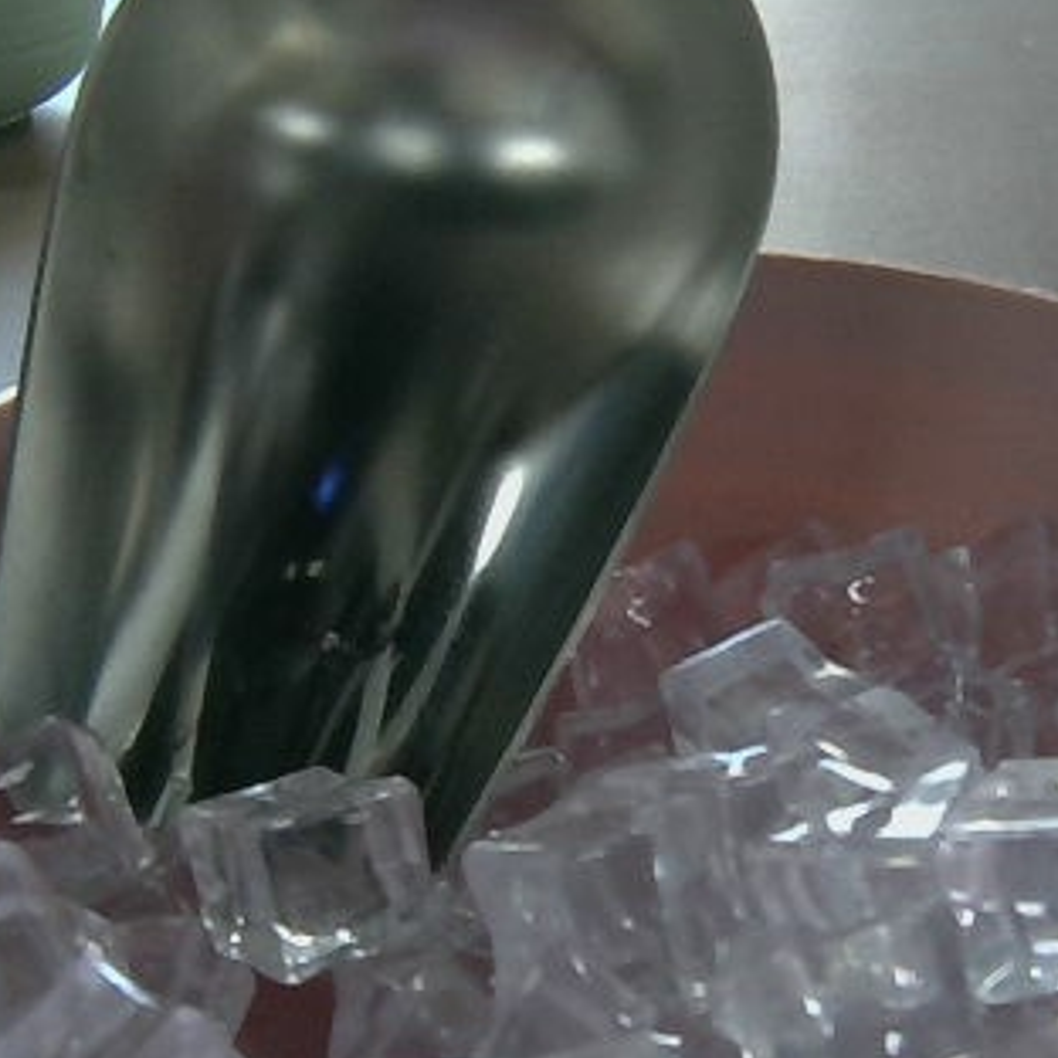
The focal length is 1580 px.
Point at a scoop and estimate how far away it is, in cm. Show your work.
Location: (415, 184)
Edges: (38, 276), (687, 406)
Span in the image = sqrt((687 - 38)**2 + (406 - 276)**2) = 662 px
Real span ~ 9.0 cm
Depth = focal length * real span / span in the image = 1580 * 9.0 / 662 = 21.5 cm
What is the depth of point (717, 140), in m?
0.21
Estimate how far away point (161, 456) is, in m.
0.21
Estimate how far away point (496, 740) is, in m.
0.20
